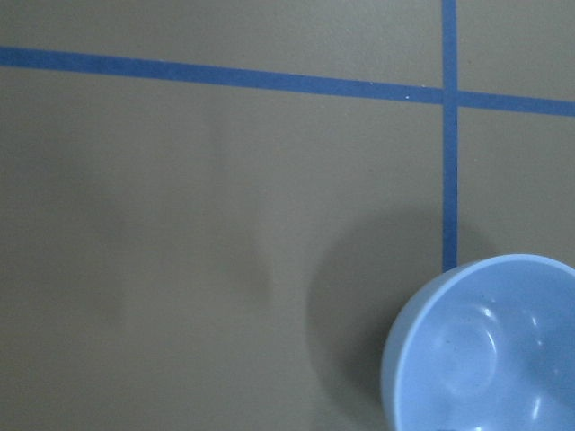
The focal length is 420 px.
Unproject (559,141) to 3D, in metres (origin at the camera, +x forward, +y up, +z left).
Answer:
(0.292, 0.053, -0.191)

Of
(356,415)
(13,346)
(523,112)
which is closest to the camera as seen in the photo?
(13,346)

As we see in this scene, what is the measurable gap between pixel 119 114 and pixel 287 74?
0.332 feet

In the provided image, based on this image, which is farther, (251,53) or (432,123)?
(432,123)

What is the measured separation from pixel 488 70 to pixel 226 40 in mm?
175

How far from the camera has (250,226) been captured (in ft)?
0.82

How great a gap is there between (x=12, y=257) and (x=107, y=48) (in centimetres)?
12.7

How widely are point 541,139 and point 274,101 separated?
0.618 ft

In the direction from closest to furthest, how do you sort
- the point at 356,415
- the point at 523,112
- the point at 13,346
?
the point at 13,346
the point at 356,415
the point at 523,112

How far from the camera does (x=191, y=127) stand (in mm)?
243

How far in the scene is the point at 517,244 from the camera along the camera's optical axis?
0.28 meters

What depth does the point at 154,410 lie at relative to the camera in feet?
0.78

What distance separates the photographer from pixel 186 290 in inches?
9.48

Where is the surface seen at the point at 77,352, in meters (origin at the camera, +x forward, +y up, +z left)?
(0.229, -0.075, 0.116)

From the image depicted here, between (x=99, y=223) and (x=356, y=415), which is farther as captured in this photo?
(x=356, y=415)

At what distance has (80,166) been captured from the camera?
0.23 m

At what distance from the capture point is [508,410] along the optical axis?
252 mm

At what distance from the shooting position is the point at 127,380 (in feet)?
0.77

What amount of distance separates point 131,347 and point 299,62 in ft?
0.64

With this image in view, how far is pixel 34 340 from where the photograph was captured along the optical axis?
226 mm

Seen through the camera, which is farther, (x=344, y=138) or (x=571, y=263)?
(x=571, y=263)

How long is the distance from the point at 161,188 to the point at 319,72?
0.393 ft

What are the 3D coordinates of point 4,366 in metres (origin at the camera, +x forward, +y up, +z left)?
(0.223, -0.080, 0.152)
